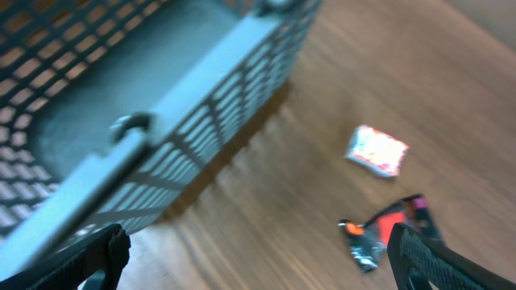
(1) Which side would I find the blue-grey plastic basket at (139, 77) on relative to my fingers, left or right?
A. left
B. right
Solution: A
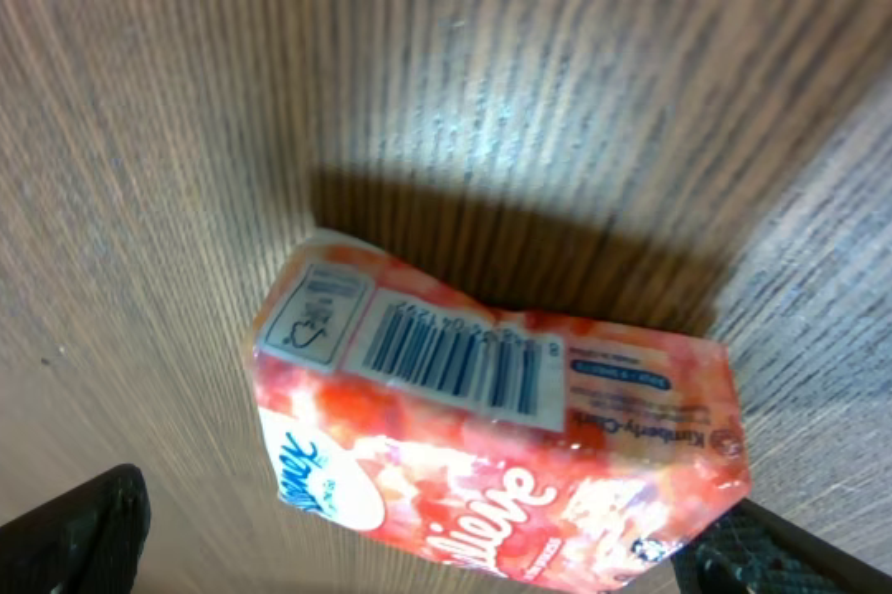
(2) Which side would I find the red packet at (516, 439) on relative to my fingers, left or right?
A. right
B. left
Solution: A
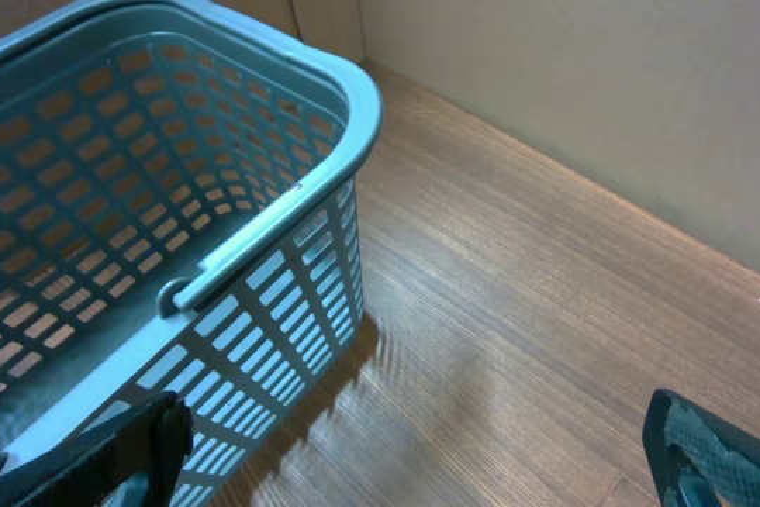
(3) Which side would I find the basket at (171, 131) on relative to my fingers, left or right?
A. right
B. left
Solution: B
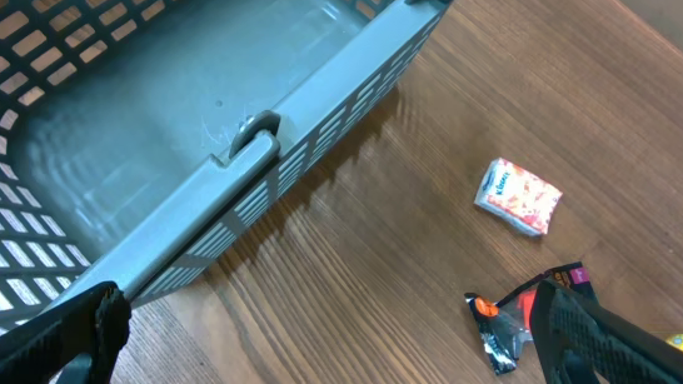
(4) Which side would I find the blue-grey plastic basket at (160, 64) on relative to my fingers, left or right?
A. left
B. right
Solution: A
